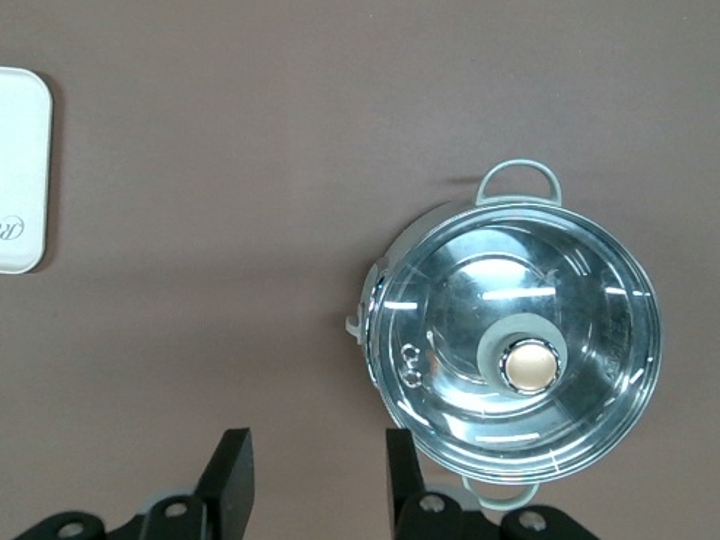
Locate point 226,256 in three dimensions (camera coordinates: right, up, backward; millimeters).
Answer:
(-144, 14, -609)

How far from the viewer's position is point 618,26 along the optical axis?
0.560 metres

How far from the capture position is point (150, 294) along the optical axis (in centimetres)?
61.8

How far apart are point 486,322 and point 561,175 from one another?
0.173 metres

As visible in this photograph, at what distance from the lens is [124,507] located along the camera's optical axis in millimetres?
653

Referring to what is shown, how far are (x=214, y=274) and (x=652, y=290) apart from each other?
1.395 ft

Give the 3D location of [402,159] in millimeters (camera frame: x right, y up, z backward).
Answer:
(45, 116, -587)

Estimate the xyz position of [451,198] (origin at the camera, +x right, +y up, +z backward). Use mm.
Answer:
(95, 75, -591)

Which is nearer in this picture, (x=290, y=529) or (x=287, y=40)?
(x=287, y=40)

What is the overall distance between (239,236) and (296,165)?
9.8cm

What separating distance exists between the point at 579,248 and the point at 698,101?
23.1cm

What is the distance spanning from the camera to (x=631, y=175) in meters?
0.580

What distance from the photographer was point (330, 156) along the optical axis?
590mm

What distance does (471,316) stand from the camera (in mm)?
565

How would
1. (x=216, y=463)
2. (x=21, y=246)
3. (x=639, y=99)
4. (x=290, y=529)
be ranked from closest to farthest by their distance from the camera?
(x=216, y=463) → (x=639, y=99) → (x=21, y=246) → (x=290, y=529)

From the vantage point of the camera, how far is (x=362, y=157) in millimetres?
589

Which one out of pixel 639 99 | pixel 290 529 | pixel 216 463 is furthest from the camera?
pixel 290 529

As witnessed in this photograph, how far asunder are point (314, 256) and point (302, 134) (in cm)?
13.0

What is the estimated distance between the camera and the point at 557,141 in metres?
0.578

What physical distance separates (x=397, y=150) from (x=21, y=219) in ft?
1.359

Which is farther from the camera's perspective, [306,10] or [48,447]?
[48,447]

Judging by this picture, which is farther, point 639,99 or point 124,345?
point 124,345

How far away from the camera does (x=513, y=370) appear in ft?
1.392
